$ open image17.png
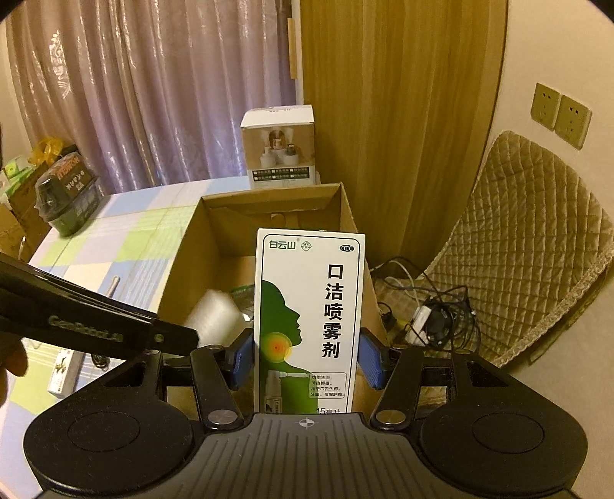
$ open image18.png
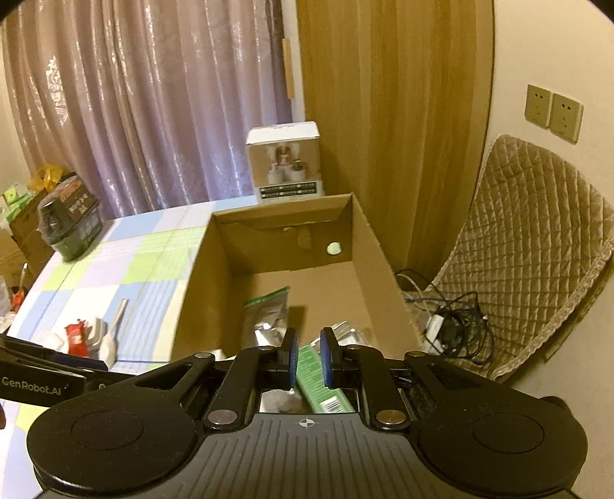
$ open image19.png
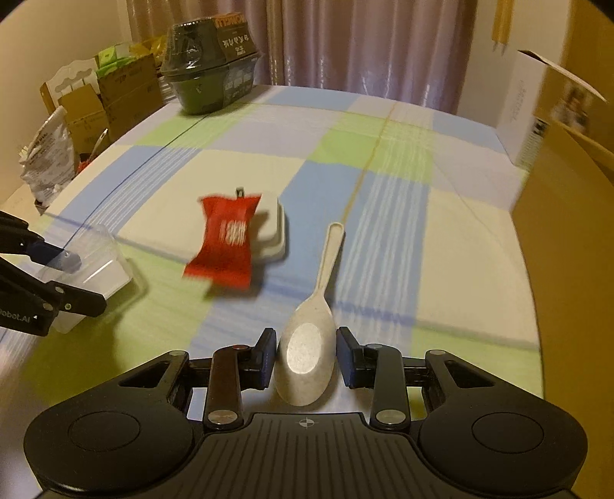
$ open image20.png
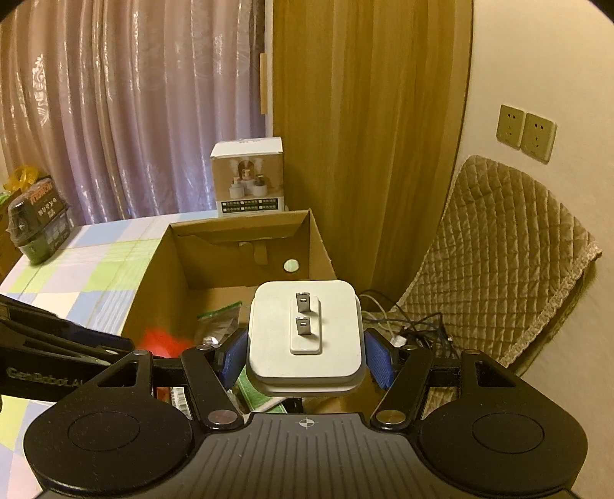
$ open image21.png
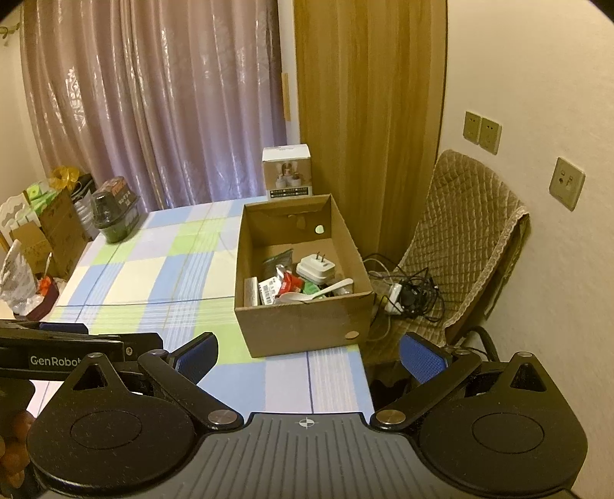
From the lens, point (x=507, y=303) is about 0.656 m away.
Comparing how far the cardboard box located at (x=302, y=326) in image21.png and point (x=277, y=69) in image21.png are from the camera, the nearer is the cardboard box located at (x=302, y=326) in image21.png.
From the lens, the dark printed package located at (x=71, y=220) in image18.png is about 0.524 m away.
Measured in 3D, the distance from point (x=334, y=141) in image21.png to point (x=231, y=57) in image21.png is 1.003 m.
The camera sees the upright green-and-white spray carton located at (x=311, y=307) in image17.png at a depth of 0.131 m.
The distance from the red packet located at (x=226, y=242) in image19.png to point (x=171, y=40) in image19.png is 0.390 m.
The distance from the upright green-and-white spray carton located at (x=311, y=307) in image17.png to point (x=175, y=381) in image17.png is 0.068 m.
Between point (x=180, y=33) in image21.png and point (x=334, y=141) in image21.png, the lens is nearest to point (x=334, y=141) in image21.png.
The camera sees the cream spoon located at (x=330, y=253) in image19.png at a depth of 0.212 m.
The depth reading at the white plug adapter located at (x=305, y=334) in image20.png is 0.124 m.
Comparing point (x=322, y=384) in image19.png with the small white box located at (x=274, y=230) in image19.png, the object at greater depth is the small white box located at (x=274, y=230) in image19.png.
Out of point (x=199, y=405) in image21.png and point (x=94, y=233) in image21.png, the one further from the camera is point (x=94, y=233) in image21.png.
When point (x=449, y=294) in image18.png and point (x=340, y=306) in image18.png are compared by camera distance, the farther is point (x=449, y=294) in image18.png.
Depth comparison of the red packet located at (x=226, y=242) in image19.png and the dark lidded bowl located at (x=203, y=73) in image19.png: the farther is the dark lidded bowl.
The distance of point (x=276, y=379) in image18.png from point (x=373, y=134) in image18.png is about 0.662 m.
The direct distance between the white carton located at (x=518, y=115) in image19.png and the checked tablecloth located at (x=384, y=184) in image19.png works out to 0.292 m.
